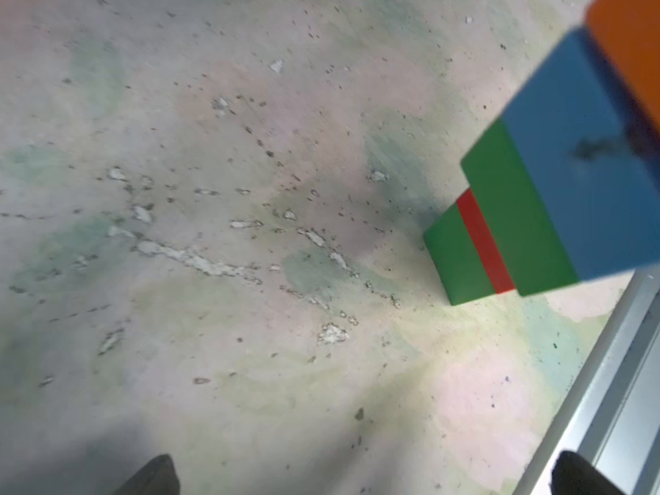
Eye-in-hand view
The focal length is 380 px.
how far in front of the tool tip is the green oblong brick at (x=450, y=243), along the approach
Round it. Tell me briefly. -> About 7 cm, forward only.
How far is the green oblong brick at (x=450, y=243) laterally from where the fingertips are? Round it. Tell me briefly. -> 3 cm right.
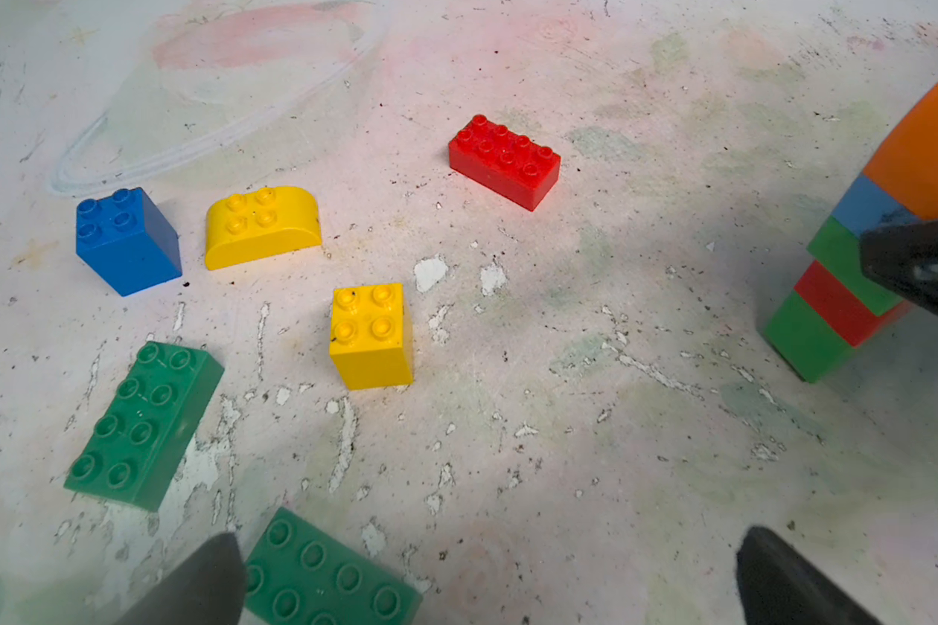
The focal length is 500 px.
how far in front of the tool tip is the yellow brick at (x=368, y=349), along the approach
Round it. Tell me briefly. -> About 11 cm, forward only.
How far is the green oblong brick at (x=835, y=244) laterally from where the fingertips are? Round it. Tell me briefly. -> 13 cm right.
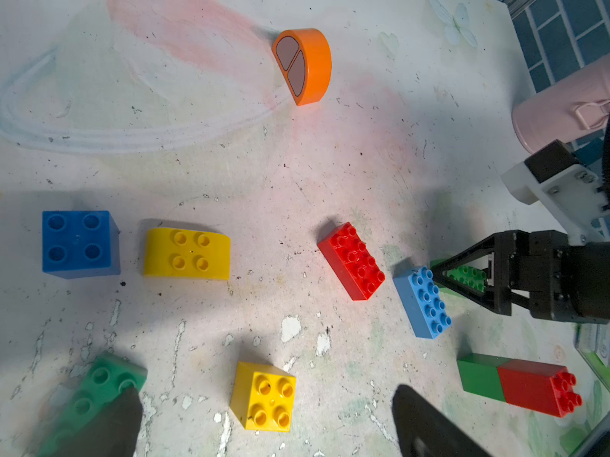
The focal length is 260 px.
how far in front of the tool tip is the yellow square brick at (x=182, y=253), along the approach
Round it. Tell me briefly. -> About 10 cm, forward only.
How far is the blue square at (x=418, y=291) laterally from where the fingertips are? Round it. Tell me briefly. -> 15 cm right.
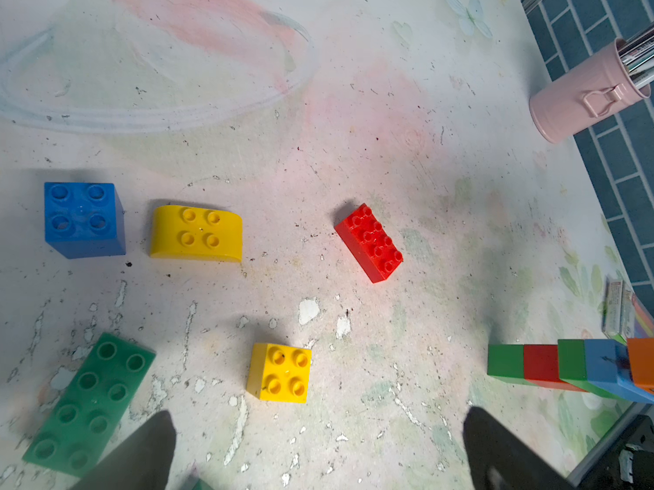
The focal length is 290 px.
how far in front of the tool tip is the green square brick at (x=72, y=438), along the approach
Round it. Tell me briefly. -> About 3 cm, forward only.
How far is the green square brick at (x=72, y=438) laterally from where the fingertips are? Round it. Tell me briefly. -> 13 cm left.
